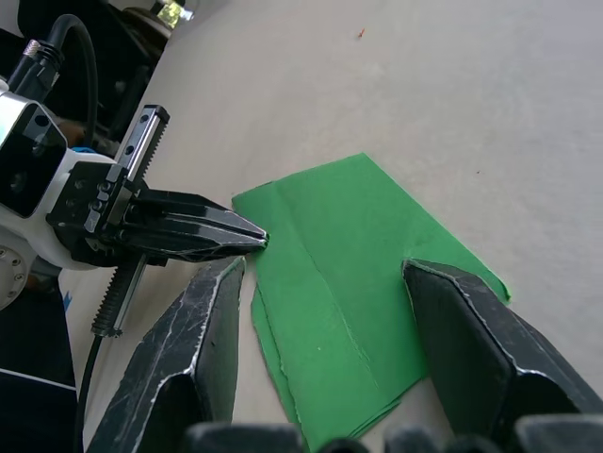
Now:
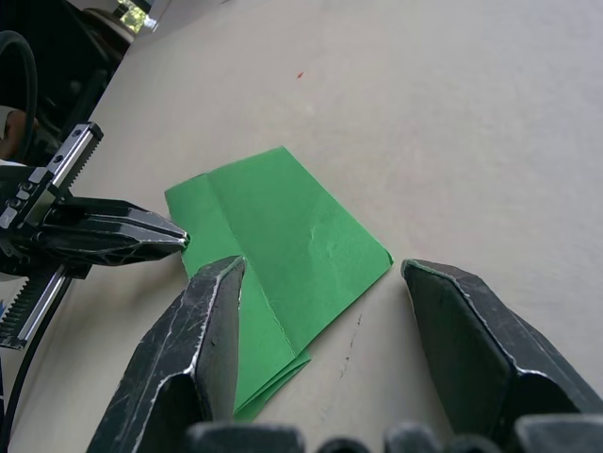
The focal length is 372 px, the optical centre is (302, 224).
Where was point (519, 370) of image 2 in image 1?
on the gripper
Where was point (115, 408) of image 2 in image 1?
on the gripper
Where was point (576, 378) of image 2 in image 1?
on the gripper
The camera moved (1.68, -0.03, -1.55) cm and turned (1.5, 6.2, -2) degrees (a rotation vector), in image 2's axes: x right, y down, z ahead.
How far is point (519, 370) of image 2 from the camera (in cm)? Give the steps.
Match in image 1: it moves with the camera, so can't triangulate
Depth by eye ≈ 5.8 cm
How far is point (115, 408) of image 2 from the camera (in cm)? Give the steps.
Match in image 1: it moves with the camera, so can't triangulate
Depth by eye ≈ 5.6 cm
